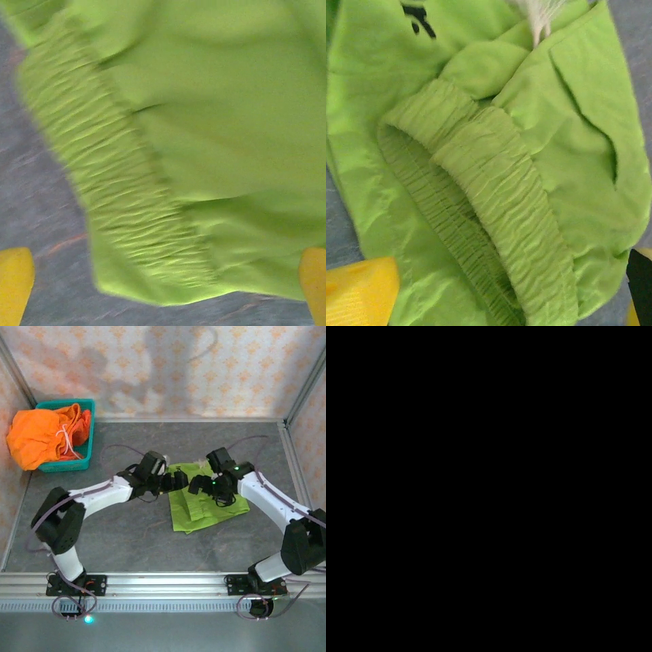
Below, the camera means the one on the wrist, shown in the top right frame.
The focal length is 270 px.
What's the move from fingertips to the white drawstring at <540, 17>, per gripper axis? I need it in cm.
right 2.1 centimetres / up 8.5 centimetres / forward 16.9 centimetres
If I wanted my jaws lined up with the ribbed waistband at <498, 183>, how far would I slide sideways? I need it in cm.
left 0.7 centimetres
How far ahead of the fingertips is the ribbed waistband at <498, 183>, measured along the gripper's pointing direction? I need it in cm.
4.9 centimetres
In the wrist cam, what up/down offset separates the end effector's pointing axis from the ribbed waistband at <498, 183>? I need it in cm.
up 0.4 centimetres
